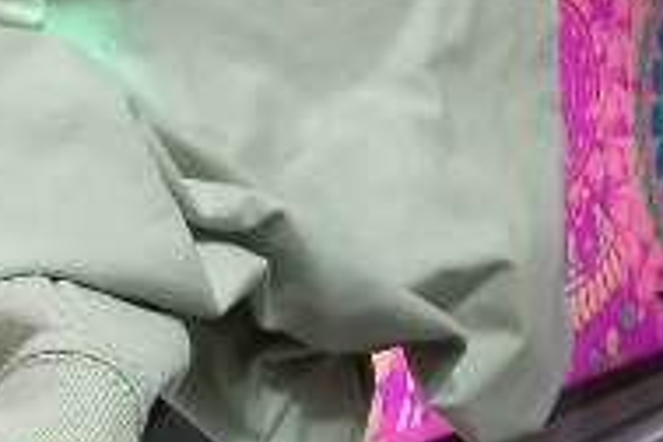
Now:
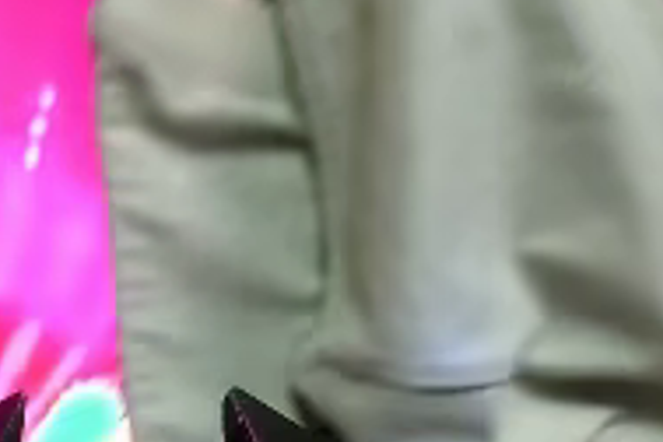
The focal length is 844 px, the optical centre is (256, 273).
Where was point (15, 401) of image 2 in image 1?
on the gripper
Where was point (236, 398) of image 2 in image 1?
on the gripper
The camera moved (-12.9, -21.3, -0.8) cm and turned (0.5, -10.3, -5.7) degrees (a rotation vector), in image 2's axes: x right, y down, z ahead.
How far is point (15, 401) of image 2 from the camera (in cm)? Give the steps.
Match in image 1: it moves with the camera, so can't triangulate
Depth ≈ 15.2 cm
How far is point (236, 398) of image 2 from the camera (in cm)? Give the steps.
Match in image 1: it moves with the camera, so can't triangulate
Depth ≈ 15.8 cm
